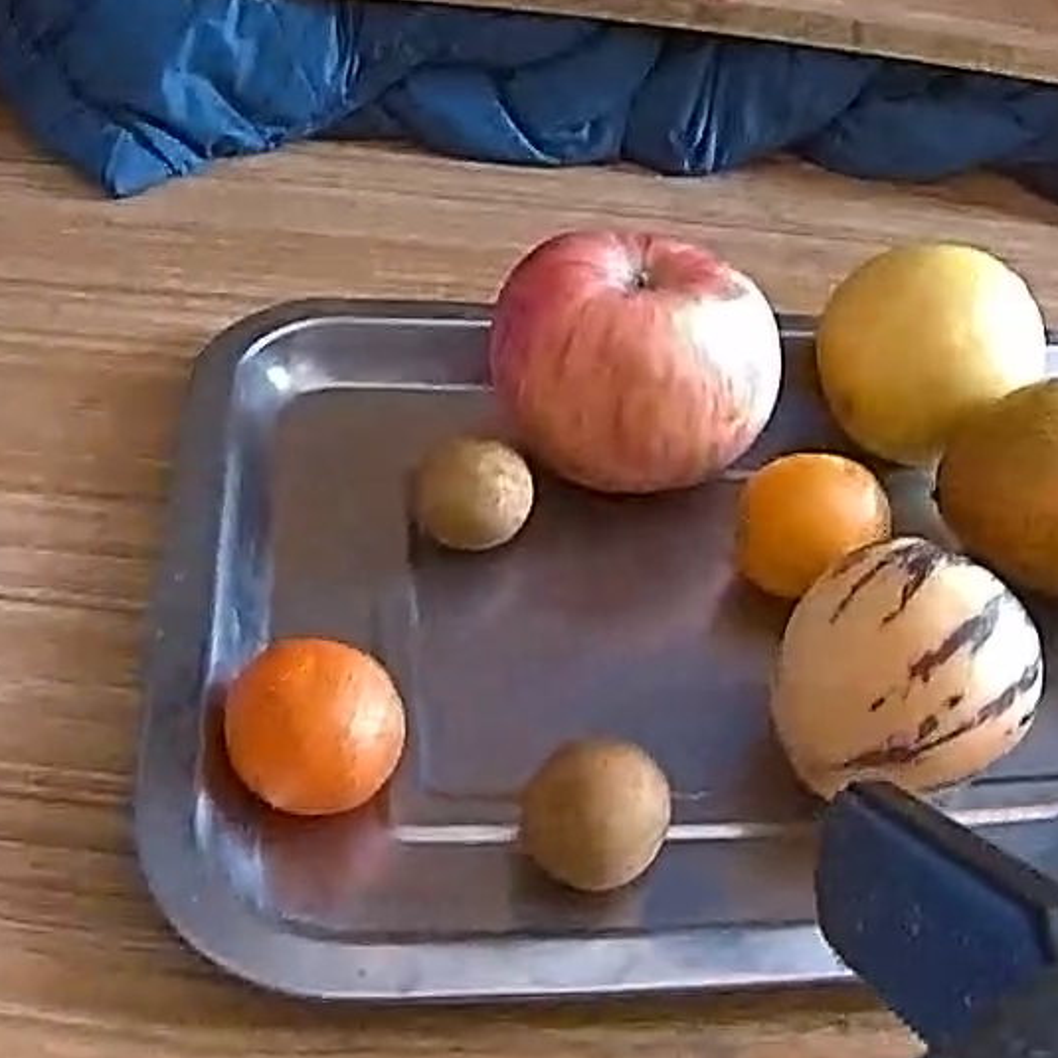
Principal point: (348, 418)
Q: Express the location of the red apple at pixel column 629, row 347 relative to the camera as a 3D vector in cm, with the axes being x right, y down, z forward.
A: (6.2, -2.0, 31.7)
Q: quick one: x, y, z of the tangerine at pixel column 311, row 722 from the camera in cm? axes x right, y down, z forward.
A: (-0.7, 5.1, 26.2)
